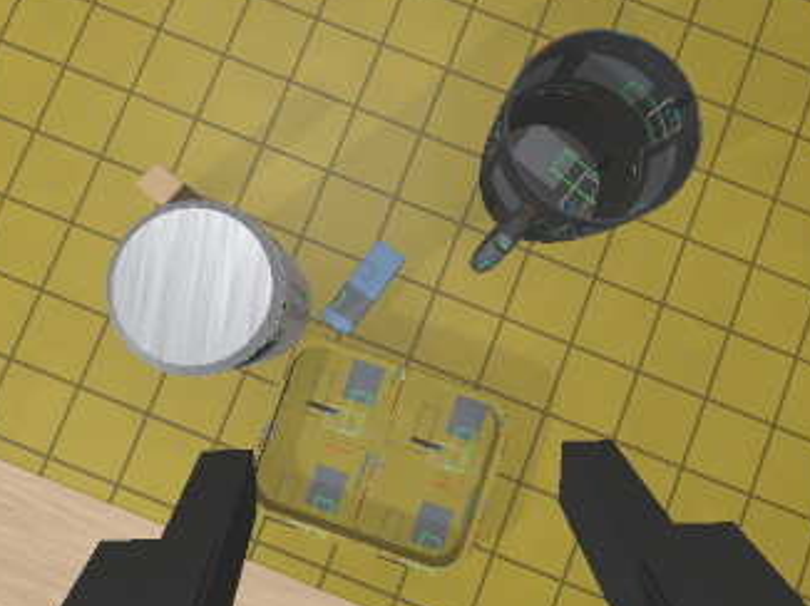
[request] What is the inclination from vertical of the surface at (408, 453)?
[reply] about 90 degrees
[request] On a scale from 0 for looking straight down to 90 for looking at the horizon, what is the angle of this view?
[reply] about 4 degrees
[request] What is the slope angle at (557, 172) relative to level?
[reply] about 0 degrees
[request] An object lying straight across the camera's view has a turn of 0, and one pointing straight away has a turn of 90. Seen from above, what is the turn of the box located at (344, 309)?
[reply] about 53 degrees
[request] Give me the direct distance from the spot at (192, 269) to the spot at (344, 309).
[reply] about 5 inches
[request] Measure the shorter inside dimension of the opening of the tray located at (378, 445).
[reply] about 3 inches
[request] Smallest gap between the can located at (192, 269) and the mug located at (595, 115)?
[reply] about 3 inches
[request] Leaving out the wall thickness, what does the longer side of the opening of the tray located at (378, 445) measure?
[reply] about 4 inches
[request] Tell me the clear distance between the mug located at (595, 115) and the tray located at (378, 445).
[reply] about 2 inches
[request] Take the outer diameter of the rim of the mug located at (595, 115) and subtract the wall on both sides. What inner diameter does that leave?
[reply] about 3 inches
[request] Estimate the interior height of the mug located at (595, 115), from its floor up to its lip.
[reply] about 4 inches
